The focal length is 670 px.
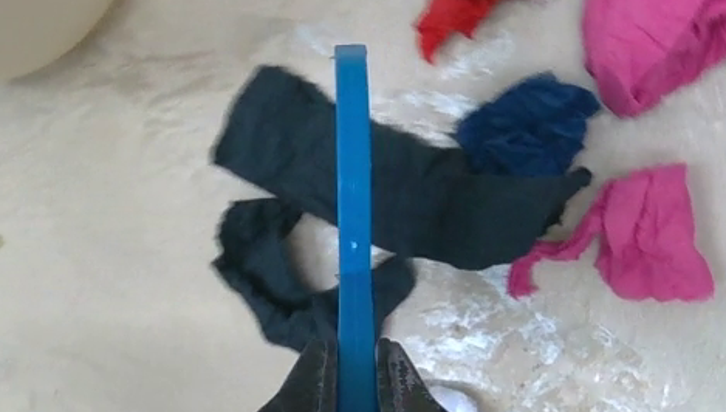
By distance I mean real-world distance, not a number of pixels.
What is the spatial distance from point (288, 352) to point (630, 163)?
0.177 meters

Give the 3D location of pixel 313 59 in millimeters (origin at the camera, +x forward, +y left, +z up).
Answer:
(308, 22, 64)

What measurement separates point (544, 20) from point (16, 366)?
1.155 feet

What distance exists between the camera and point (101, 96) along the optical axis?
35.5 centimetres

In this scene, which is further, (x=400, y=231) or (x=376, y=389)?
(x=400, y=231)

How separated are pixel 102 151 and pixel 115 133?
0.042 ft

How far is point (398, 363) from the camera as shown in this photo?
0.128m

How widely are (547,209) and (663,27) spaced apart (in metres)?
0.073

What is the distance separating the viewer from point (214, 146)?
31.0cm

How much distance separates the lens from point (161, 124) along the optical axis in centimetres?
34.2

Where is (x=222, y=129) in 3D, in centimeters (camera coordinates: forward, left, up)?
(32.9, 6.8, 3.6)

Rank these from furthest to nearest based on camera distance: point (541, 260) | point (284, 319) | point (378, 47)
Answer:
point (284, 319) → point (378, 47) → point (541, 260)

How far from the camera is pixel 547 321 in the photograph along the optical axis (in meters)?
0.275

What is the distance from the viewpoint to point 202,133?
0.333 m

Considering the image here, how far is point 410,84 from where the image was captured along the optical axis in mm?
291

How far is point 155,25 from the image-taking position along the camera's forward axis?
1.111 ft

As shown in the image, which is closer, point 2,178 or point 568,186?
point 568,186

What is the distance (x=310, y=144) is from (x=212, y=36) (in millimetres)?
76

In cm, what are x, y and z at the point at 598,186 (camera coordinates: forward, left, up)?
(26.4, -9.2, 0.7)

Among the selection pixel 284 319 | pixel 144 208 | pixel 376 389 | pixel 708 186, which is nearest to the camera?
pixel 376 389

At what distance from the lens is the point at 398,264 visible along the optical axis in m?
0.295

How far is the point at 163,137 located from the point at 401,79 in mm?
128

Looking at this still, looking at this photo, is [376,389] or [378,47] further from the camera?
[378,47]
